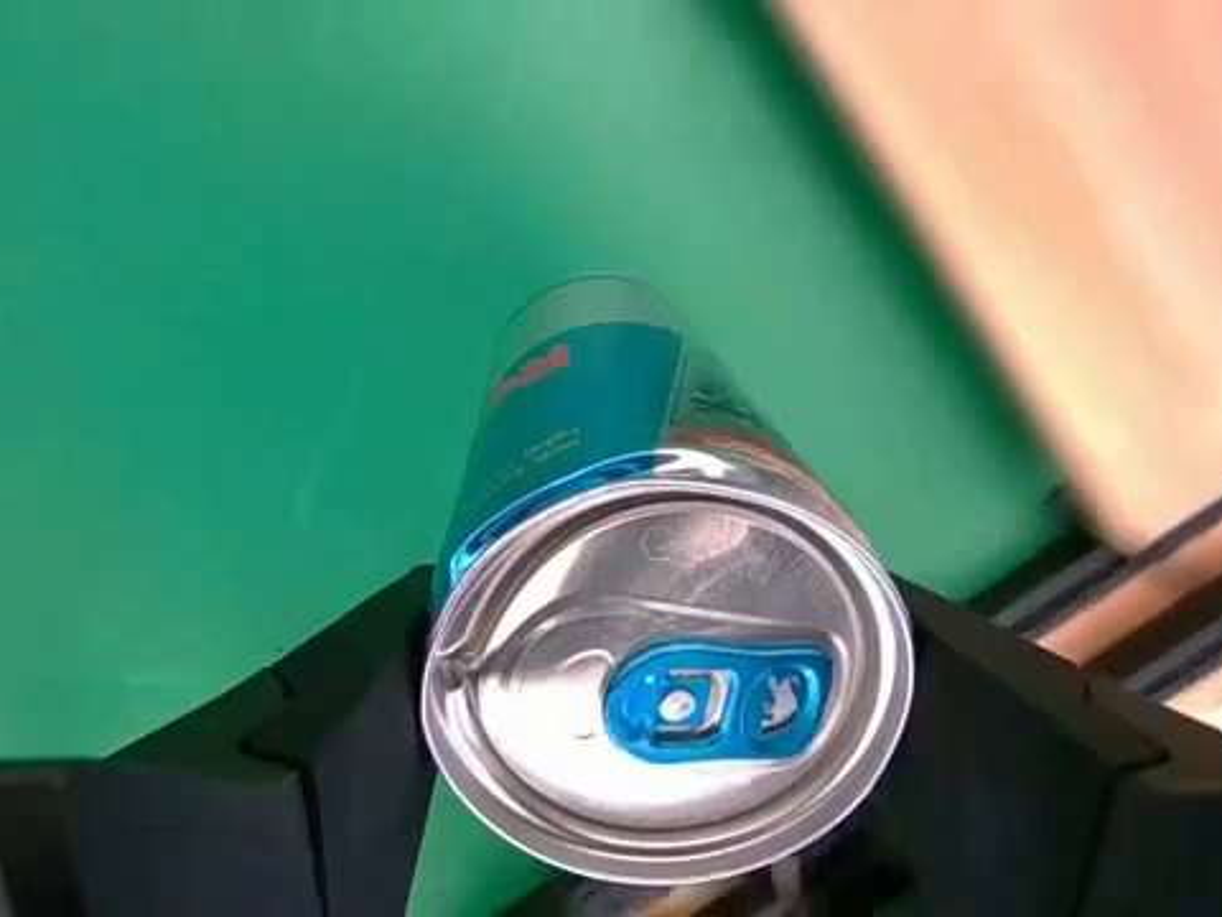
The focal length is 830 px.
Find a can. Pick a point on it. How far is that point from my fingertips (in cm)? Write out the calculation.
Where the fingertips would meet: at (657, 604), depth: about 10.9 cm
Can: at (665, 686), depth: about 8.7 cm
Ahead = object depth - fingertip depth = 8.7 - 10.9 = -2.2 cm
Right of the fingertips: about -0.1 cm
Down from the fingertips: about 0.5 cm
Total distance = sqrt(ahead^2 + right^2 + down^2) = sqrt((-2.2)^2 + (-0.1)^2 + 0.5^2) = 2.3 cm
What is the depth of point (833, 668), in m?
0.084
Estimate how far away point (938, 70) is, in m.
0.191
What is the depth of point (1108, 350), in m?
0.206
